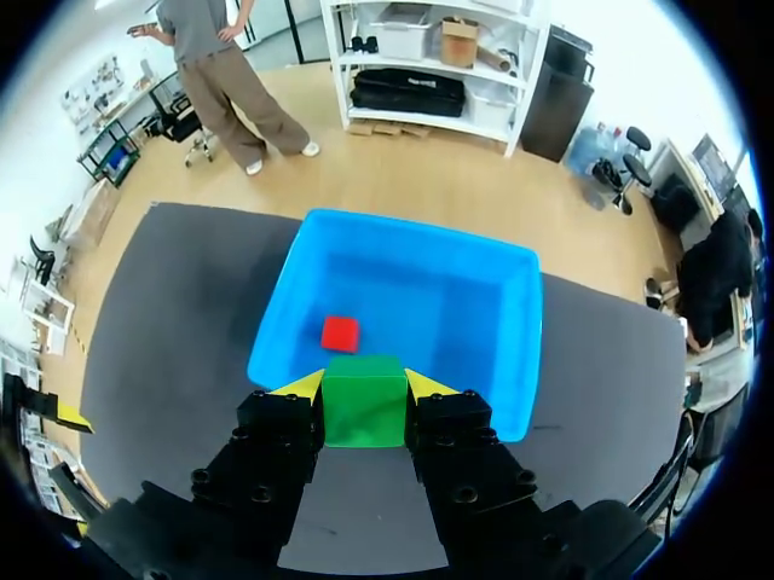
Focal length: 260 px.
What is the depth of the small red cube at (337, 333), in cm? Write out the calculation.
True span ≈ 3.2 cm
Edge pixels: (323, 332), (358, 336)
Span in the image = sqrt((358 - 323)^2 + (336 - 332)^2) = 35 px
Distance = focal length * true span / span in the image = 260 * 3.2 / 35 = 23.8 cm
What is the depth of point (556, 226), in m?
1.123
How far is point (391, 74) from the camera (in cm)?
123.1
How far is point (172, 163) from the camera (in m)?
1.702
